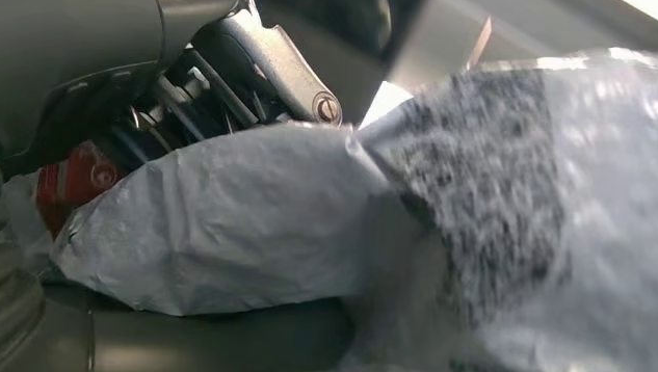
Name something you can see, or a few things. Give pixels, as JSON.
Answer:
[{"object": "wrinkled film", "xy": [217, 223]}]

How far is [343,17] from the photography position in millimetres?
380

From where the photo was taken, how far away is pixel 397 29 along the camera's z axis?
0.39 metres

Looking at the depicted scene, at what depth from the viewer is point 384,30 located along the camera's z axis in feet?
1.26

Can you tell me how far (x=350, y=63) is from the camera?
0.38 meters
